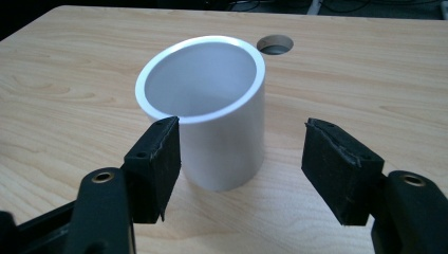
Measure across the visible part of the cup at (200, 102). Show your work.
True size: about 12.1 cm
Edge pixels: (200, 37), (200, 186)
Apparent size = 186 - 37 = 149 px
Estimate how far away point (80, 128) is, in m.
0.273
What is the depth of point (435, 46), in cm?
26.5
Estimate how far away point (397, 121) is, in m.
0.213
